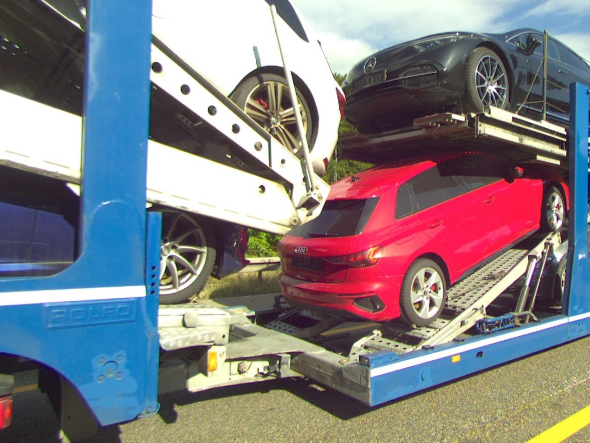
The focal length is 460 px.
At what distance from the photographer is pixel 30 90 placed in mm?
2357

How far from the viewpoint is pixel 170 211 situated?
2.79 metres

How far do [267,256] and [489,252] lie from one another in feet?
9.17

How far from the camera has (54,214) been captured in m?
2.49

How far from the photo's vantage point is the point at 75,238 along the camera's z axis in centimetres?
253

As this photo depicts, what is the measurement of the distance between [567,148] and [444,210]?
2.00m

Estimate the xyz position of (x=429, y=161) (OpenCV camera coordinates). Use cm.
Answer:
(145, -63, 486)

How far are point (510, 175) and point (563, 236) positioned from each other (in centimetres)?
96

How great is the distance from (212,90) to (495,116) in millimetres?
2973

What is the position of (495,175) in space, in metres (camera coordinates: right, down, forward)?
(2.33, -0.52, 5.15)

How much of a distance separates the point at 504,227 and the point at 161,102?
402cm

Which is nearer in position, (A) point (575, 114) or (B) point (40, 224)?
(B) point (40, 224)

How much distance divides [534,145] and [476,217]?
1.03 metres

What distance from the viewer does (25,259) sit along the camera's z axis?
2.44 meters

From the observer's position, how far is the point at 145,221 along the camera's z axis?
7.88ft

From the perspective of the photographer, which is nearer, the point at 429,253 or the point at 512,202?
the point at 429,253

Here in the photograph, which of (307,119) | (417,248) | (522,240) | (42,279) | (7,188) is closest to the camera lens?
(42,279)

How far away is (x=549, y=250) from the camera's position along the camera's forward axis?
5.14m

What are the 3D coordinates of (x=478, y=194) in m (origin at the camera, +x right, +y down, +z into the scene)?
(1.97, -0.28, 4.76)

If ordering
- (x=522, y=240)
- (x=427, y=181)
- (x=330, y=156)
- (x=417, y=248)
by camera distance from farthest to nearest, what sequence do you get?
(x=522, y=240), (x=427, y=181), (x=417, y=248), (x=330, y=156)

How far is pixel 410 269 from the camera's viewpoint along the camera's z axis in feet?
13.6

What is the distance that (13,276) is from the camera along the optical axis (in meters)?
2.10

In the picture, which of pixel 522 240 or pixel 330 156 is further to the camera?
pixel 522 240
